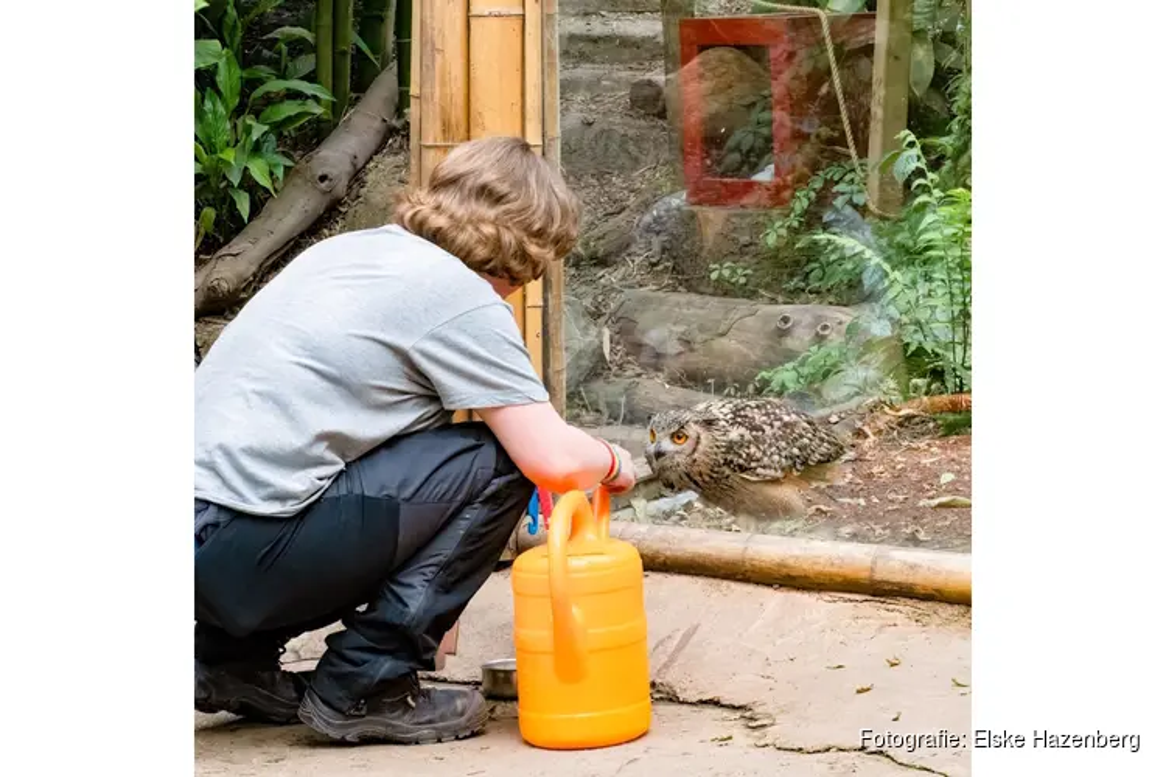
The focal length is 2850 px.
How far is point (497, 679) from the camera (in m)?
5.702
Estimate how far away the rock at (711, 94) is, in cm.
657.2
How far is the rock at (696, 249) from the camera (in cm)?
667.1
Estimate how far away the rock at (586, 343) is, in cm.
684.5
